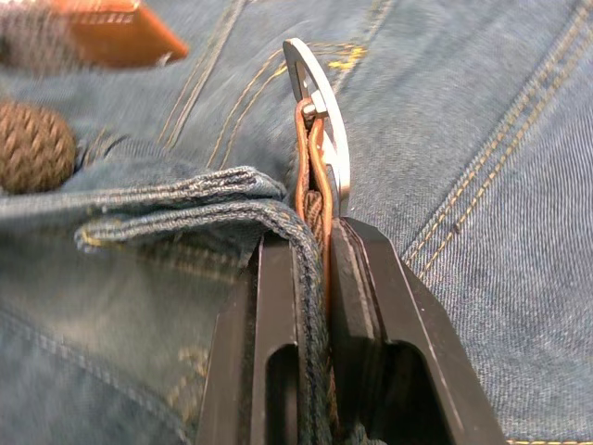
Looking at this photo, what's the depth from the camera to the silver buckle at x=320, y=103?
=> 9.8 cm
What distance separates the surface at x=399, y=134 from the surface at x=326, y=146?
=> 5.9 cm
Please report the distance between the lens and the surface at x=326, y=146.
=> 10.3 cm
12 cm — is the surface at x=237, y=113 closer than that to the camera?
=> nope
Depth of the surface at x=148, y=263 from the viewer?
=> 12.9 cm
